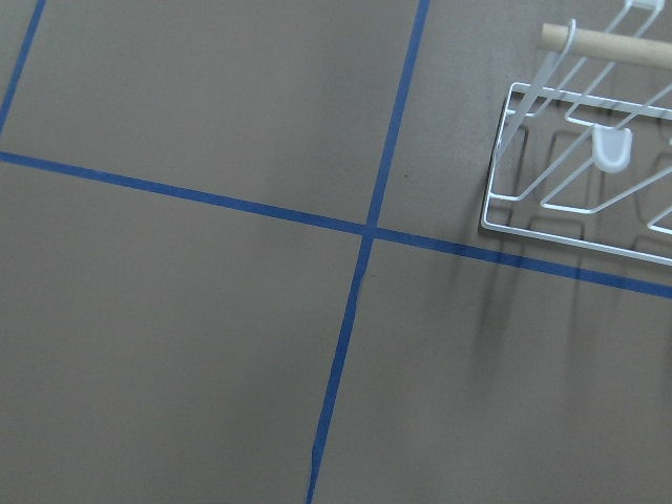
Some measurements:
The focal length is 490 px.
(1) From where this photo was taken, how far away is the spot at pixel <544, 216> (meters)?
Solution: 0.415 m
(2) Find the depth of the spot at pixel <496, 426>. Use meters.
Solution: 0.391 m
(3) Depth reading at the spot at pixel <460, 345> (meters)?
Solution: 0.405 m
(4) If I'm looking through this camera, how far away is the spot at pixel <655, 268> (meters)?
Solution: 0.399 m
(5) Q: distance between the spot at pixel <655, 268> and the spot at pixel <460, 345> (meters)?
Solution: 0.172 m
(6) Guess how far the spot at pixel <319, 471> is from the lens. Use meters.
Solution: 0.400 m
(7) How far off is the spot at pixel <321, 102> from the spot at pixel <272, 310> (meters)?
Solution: 0.199 m
